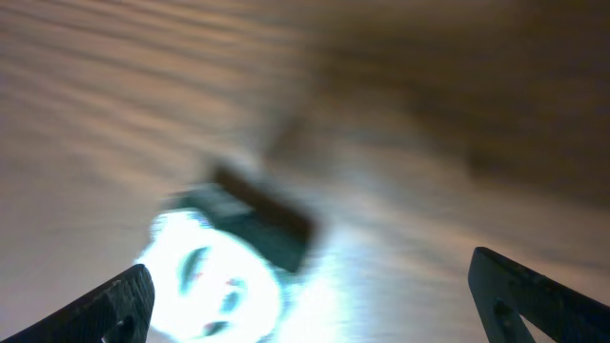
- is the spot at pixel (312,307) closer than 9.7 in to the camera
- Yep.
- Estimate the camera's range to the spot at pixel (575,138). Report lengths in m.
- 0.112 m.
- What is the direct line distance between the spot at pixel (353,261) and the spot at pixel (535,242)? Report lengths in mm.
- 73 mm.
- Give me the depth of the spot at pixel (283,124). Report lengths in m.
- 0.134 m.
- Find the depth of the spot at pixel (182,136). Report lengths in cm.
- 14.6 cm.
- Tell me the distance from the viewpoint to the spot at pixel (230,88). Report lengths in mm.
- 137 mm.
